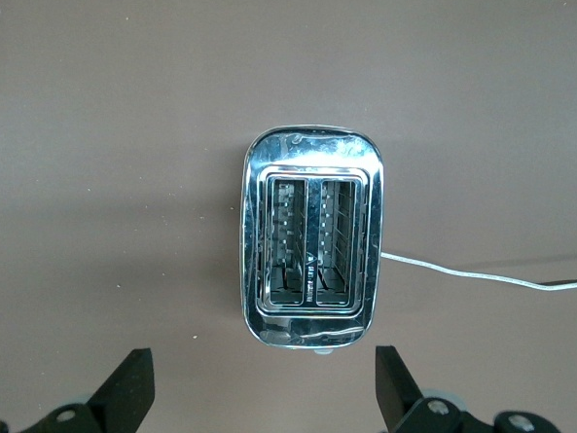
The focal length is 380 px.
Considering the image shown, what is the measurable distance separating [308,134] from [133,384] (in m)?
0.314

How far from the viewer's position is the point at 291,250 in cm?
51.6

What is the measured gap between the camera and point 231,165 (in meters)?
0.571

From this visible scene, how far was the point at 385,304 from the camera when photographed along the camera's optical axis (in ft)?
2.002

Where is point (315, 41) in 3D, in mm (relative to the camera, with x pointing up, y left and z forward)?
(258, -40, 551)

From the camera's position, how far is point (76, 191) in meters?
0.566

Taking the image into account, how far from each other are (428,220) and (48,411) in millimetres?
691

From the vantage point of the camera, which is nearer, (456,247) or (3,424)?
(3,424)

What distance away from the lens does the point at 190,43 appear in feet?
1.789

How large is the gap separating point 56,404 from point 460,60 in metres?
0.839

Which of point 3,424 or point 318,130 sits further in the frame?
point 318,130

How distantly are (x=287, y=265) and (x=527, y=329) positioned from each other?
43.4cm

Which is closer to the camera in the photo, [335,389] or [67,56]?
[67,56]

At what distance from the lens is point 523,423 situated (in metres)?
0.096

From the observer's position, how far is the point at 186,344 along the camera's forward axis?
1.994 feet

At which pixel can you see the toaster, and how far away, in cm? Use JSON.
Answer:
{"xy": [311, 244], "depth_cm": 42.3}

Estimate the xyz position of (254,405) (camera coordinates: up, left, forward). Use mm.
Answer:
(-316, 57, 628)

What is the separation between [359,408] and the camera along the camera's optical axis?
0.635m
